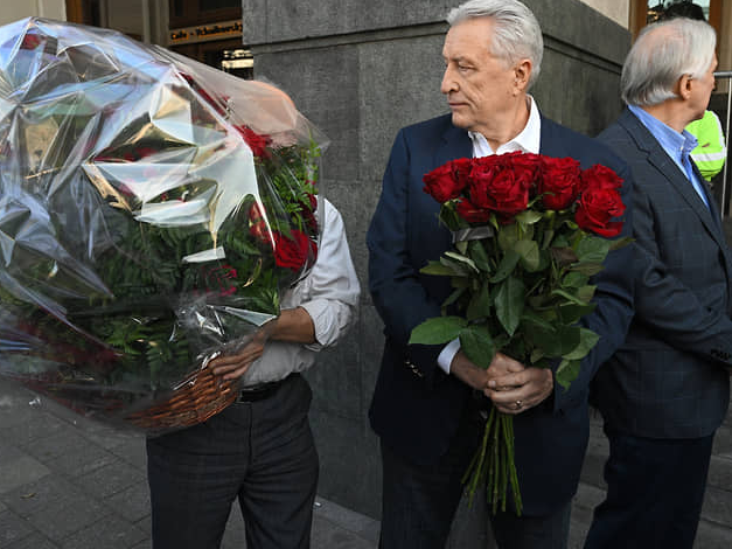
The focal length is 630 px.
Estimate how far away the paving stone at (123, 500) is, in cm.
327.9
